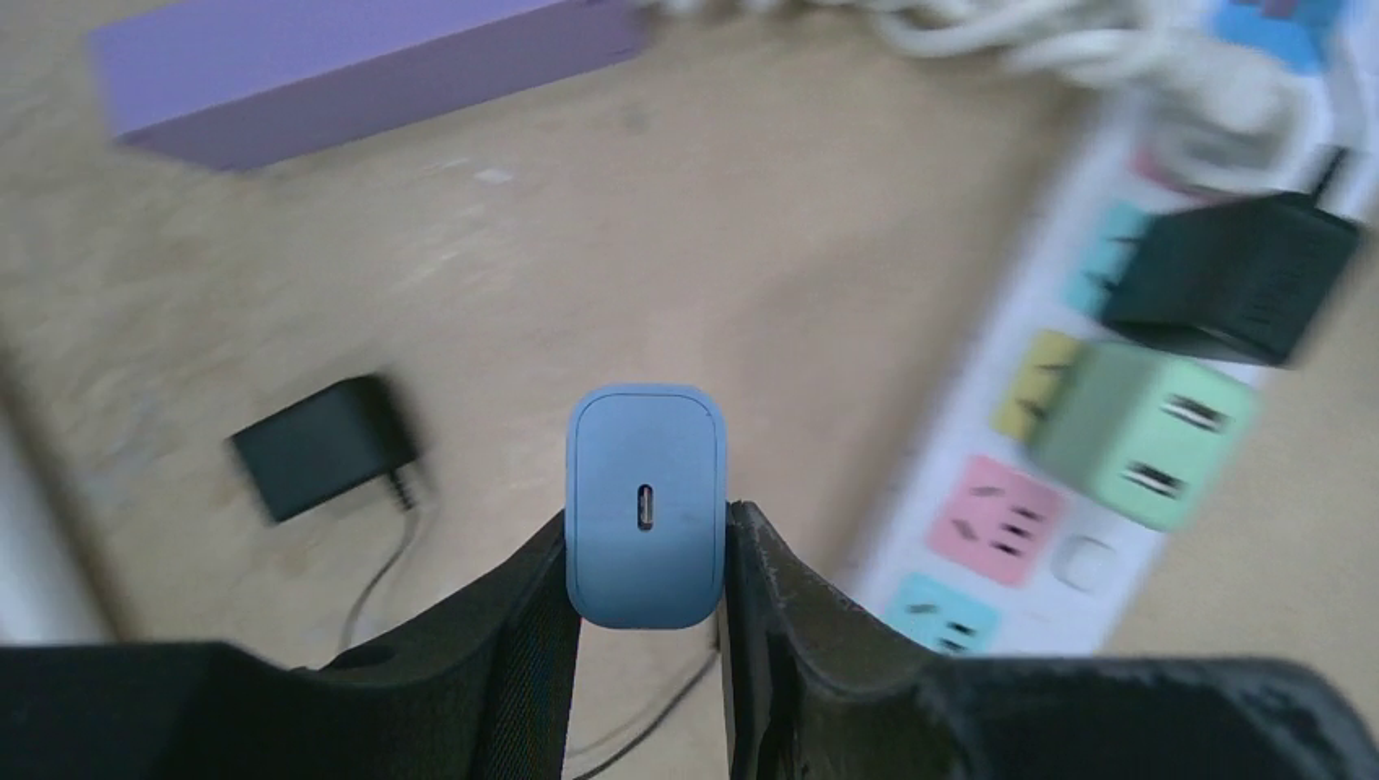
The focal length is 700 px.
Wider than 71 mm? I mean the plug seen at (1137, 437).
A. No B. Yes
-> A. No
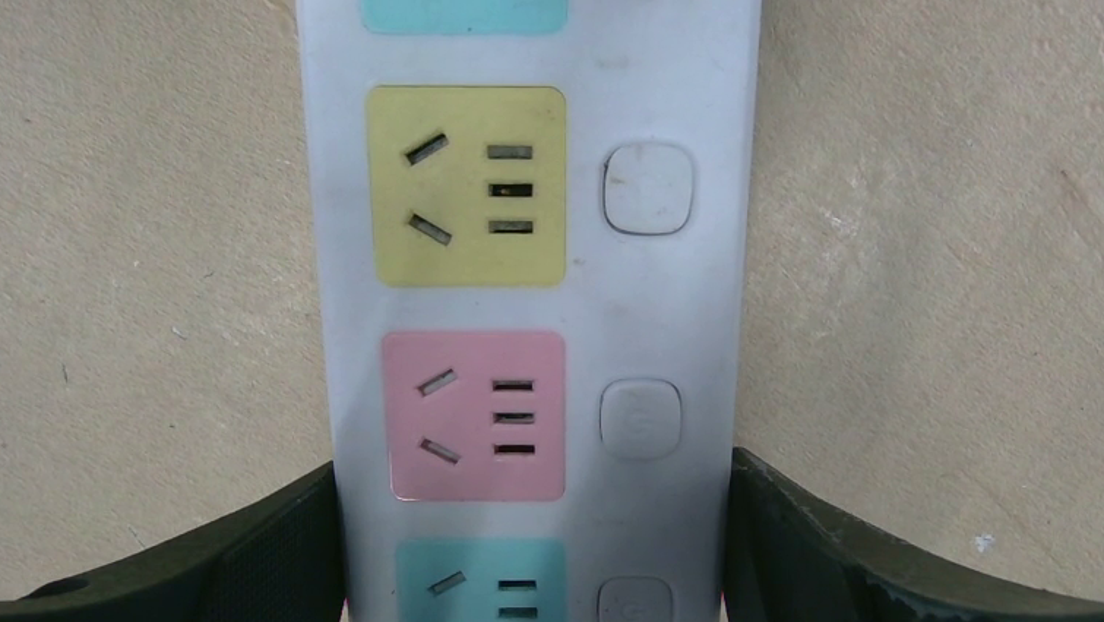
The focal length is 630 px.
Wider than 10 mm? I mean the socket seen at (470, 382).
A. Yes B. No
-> A. Yes
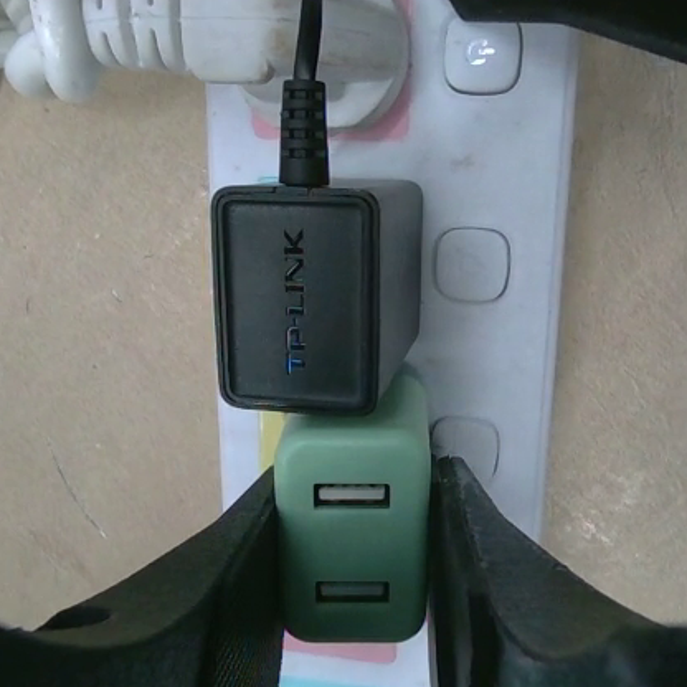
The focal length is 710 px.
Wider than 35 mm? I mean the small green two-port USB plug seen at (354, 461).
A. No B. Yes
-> A. No
